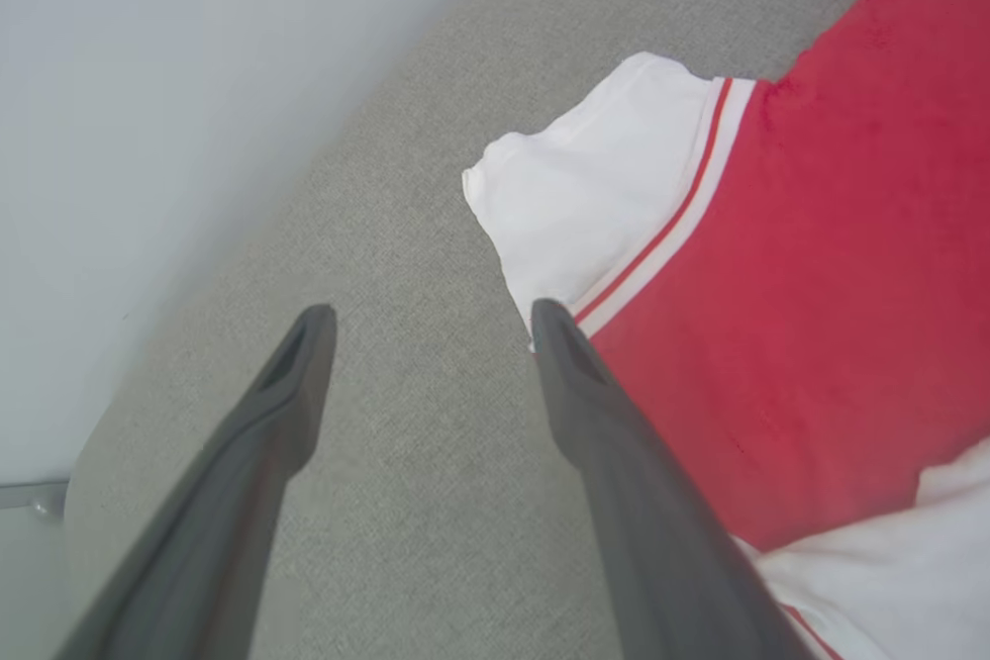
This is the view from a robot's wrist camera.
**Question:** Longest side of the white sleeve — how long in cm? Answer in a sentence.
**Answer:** From one end to the other, the white sleeve is roughly 12.9 centimeters.

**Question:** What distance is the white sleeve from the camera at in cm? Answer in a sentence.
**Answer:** In camera coordinates, the white sleeve has a depth of 26.7 centimeters.

